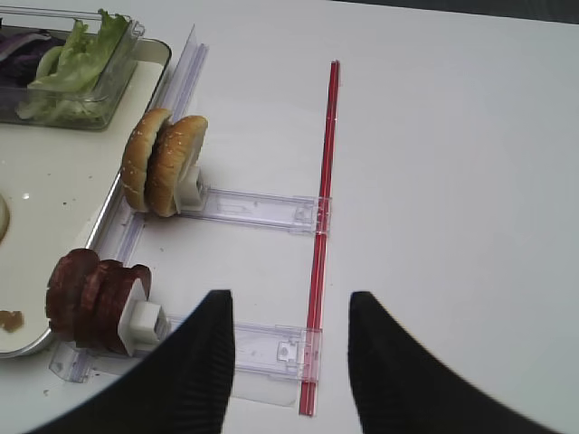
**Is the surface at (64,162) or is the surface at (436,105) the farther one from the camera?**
surface at (436,105)

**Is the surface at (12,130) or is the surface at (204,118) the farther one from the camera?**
surface at (12,130)

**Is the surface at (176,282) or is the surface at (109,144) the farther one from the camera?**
surface at (109,144)

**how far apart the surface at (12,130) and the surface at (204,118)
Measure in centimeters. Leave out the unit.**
21.8

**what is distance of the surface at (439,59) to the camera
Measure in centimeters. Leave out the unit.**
53.4

